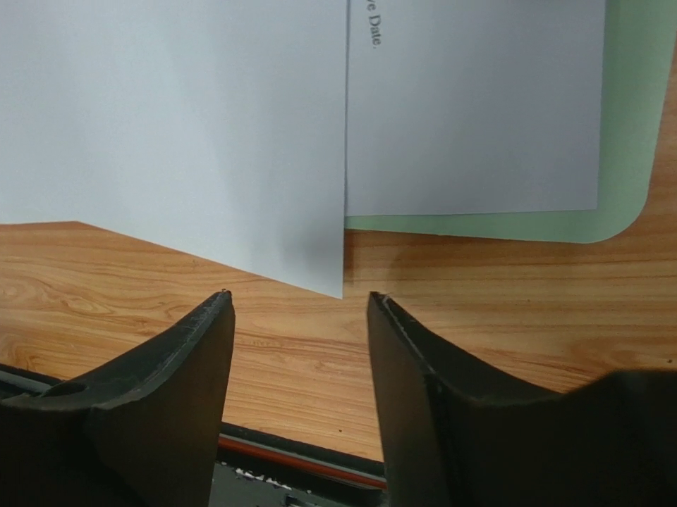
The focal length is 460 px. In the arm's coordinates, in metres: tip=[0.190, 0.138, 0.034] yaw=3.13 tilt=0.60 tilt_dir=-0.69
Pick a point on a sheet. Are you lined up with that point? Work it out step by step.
Sheet: at (472, 122)
Going straight down, the gripper lands at: (324, 273)
Offset right in the image ~ 0.042 m
Offset up in the image ~ 0.059 m
Image right, in the arm's axes = (cos(yaw), sin(yaw)) = (cos(3.13), sin(3.13)) = (-1.000, 0.012)
Image up, in the arm's axes = (-sin(yaw), cos(yaw)) = (-0.012, -1.000)
Move = offset right * image right + offset up * image up = 0.042 * (-1.000, 0.012) + 0.059 * (-0.012, -1.000) = (-0.043, -0.058) m
Target = tip + move = (0.190, 0.138) + (-0.043, -0.058) = (0.147, 0.080) m
Distance to move = sqrt((-0.043)**2 + (-0.058)**2) = 0.072 m
Lined up (within 0.02 m)? 0.072 >= 0.02, so no
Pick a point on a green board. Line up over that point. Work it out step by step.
Green board: at (642, 22)
Going straight down, the gripper lands at: (324, 273)
Offset right in the image ~ 0.072 m
Offset up in the image ~ 0.083 m
Image right, in the arm's axes = (cos(yaw), sin(yaw)) = (cos(3.13), sin(3.13)) = (-1.000, 0.012)
Image up, in the arm's axes = (-sin(yaw), cos(yaw)) = (-0.012, -1.000)
Move = offset right * image right + offset up * image up = 0.072 * (-1.000, 0.012) + 0.083 * (-0.012, -1.000) = (-0.073, -0.082) m
Target = tip + move = (0.190, 0.138) + (-0.073, -0.082) = (0.117, 0.056) m
Distance to move = sqrt((-0.073)**2 + (-0.082)**2) = 0.110 m
Lined up to begin with (within 0.02 m)? 0.110 >= 0.02, so no
